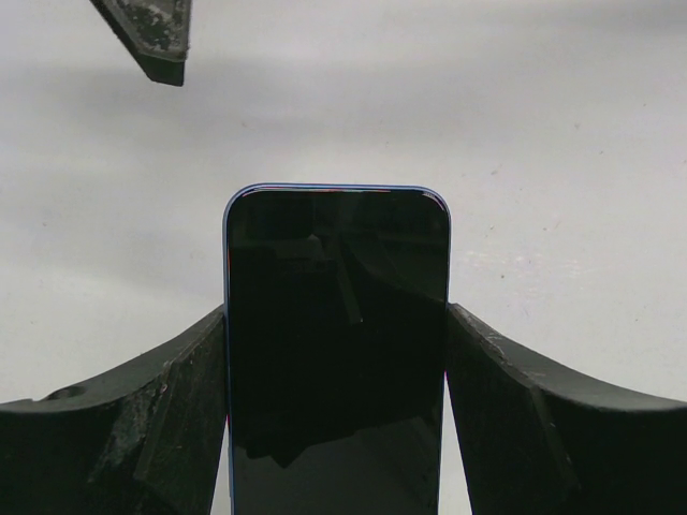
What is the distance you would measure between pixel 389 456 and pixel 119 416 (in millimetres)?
101

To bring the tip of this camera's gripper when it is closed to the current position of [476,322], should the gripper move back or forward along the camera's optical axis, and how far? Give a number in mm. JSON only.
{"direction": "back", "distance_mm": 28}

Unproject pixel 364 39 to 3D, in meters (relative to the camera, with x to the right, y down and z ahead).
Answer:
(0.013, -0.174, 0.328)

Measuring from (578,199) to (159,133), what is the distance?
31.3 centimetres

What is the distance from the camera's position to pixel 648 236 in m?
0.258

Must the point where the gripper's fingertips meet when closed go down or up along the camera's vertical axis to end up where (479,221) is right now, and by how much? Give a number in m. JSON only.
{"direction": "up", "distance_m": 0.044}

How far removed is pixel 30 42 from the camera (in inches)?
15.01

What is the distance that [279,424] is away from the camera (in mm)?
135

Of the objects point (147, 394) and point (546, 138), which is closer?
point (147, 394)

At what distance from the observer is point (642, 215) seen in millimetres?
262

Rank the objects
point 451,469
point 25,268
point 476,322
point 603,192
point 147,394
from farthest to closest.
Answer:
point 25,268, point 603,192, point 451,469, point 476,322, point 147,394

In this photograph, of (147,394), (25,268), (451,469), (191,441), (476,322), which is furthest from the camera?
(25,268)

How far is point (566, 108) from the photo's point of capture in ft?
0.944

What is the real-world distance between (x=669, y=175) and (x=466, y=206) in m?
0.129

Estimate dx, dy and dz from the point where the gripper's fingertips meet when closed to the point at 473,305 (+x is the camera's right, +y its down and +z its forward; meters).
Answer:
(0.081, 0.010, 0.113)

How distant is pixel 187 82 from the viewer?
34.3 cm

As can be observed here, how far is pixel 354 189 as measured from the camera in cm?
13.4

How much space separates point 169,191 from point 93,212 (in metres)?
0.063

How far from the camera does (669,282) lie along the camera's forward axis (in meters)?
0.249

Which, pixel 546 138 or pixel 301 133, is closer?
pixel 546 138

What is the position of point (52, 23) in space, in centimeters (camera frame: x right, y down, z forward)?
(-27.2, -22.0, 38.4)

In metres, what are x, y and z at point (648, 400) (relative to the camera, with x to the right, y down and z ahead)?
(0.050, 0.023, 0.068)

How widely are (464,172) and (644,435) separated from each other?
10.01 inches

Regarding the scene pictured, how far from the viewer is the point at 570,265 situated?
0.260 m

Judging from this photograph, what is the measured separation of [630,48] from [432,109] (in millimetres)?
145

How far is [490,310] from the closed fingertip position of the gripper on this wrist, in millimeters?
143
